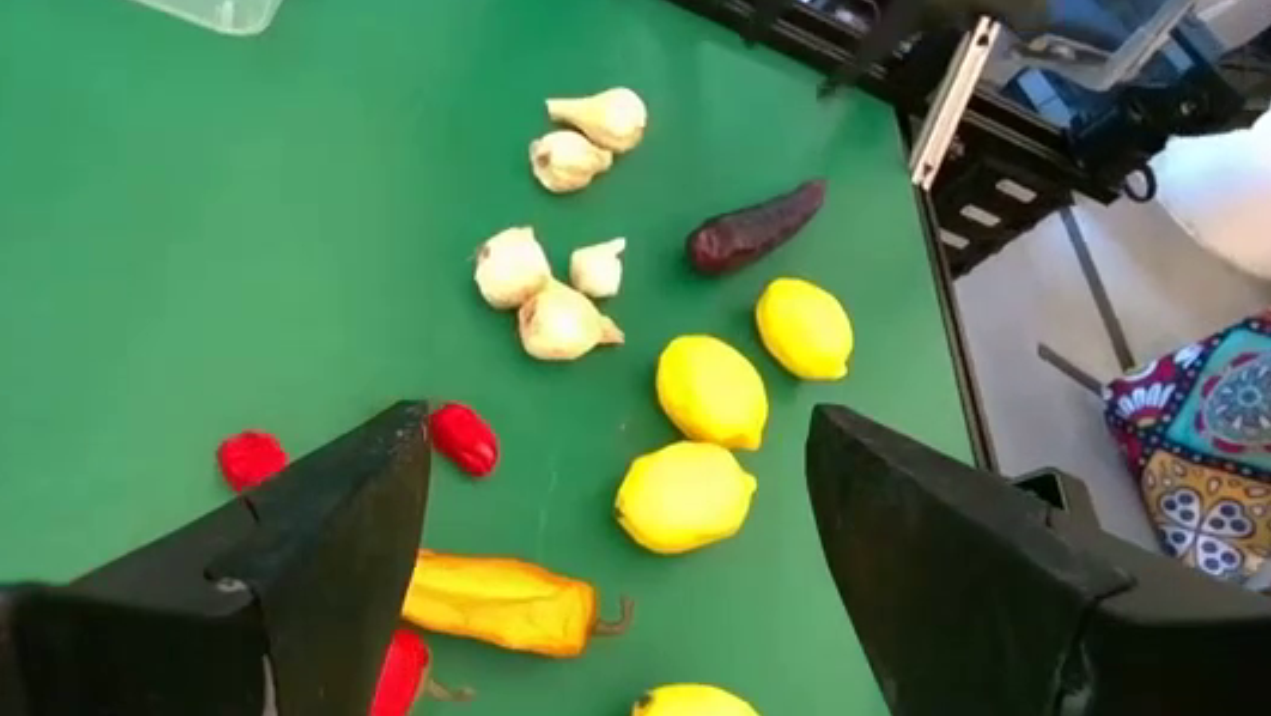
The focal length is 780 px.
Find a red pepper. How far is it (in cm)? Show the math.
Position in the image: (460, 432)
Opposite edges: (436, 410), (492, 466)
Size in pixels = √((492 − 436)² + (466 − 410)²) = 79 px
Actual size ≈ 3.7 cm
Depth = focal length × actual size ÷ size in pixels = 780 × 3.7 ÷ 79 = 36.5 cm
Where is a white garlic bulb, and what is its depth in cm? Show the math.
Position in the image: (561, 324)
Opposite edges: (536, 358), (592, 302)
Size in pixels = √((592 − 536)² + (358 − 302)²) = 79 px
Actual size ≈ 4.3 cm
Depth = focal length × actual size ÷ size in pixels = 780 × 4.3 ÷ 79 = 42.5 cm
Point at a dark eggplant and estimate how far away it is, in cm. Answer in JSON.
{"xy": [736, 238], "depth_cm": 48.3}
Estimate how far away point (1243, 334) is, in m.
1.836
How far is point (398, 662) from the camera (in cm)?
28.9
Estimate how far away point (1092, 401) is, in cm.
212.8
